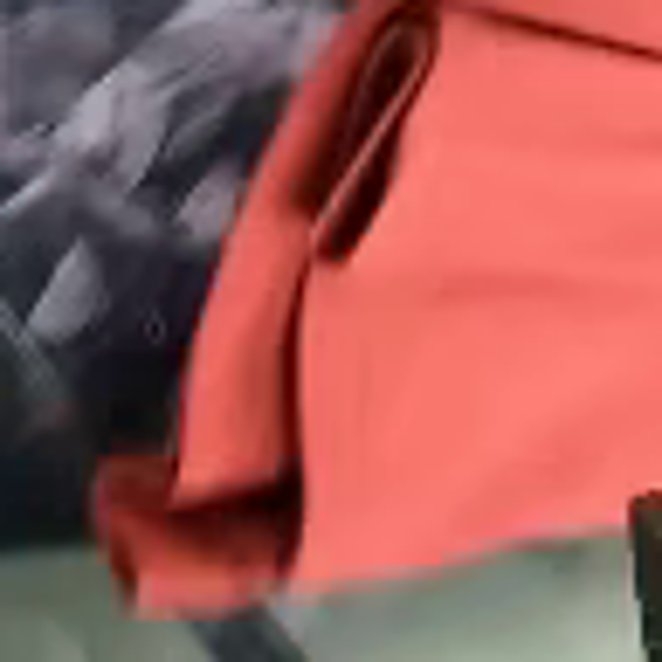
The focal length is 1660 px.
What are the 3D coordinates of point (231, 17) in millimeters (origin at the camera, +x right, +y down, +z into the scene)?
(-17, -54, 282)

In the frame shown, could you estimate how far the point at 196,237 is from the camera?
0.309m

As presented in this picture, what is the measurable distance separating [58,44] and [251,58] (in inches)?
1.51

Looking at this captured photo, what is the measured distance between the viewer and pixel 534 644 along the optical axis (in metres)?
0.458

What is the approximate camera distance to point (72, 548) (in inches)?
13.40

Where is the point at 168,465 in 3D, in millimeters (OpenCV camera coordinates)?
(-32, 27, 333)

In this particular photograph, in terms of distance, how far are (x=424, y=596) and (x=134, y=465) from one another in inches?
4.33

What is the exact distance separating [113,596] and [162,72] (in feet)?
0.415

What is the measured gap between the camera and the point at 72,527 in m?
0.337

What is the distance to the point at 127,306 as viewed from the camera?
1.017ft

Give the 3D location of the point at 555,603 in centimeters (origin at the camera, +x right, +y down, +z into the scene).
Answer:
(6.0, 7.3, 45.2)

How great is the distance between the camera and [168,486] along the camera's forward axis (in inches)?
13.00

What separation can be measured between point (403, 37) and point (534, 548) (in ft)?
0.596

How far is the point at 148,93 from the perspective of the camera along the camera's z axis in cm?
28.3

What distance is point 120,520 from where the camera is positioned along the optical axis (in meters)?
0.333

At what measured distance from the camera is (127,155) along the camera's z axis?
0.288 meters

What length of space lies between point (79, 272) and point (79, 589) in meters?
0.082
